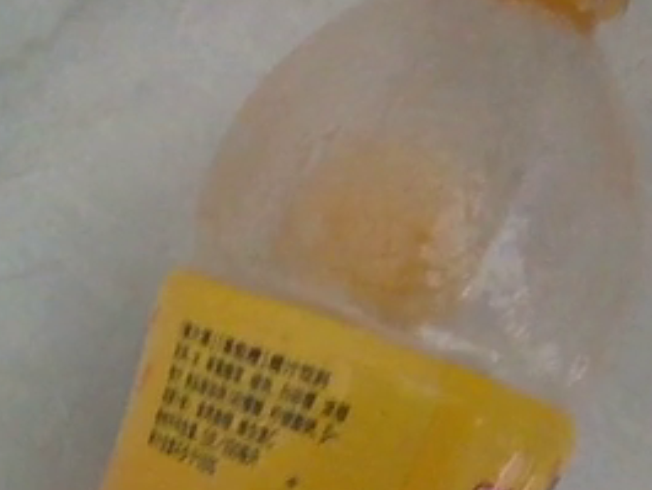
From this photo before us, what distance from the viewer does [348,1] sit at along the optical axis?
0.175 m

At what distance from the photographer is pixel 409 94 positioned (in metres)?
0.120

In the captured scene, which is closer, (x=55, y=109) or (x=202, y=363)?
(x=202, y=363)

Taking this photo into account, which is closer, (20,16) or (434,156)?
(434,156)

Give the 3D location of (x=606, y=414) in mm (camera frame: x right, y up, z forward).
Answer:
(54, -33, 184)

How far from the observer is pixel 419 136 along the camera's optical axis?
0.118 m

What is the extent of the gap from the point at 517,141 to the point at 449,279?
21 millimetres

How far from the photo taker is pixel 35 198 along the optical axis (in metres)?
0.164

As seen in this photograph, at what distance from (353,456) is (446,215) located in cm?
3.0

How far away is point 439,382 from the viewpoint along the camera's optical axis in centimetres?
11.0

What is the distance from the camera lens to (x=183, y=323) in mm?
119

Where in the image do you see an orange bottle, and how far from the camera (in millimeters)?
(367, 469), 109 millimeters

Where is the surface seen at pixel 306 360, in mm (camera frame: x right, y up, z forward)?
(-2, -13, 110)

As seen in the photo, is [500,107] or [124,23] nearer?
[500,107]

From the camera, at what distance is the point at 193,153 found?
169 millimetres

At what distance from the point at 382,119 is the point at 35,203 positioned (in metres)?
0.072

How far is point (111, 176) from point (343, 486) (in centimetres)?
7.9

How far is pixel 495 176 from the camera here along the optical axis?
0.120 m
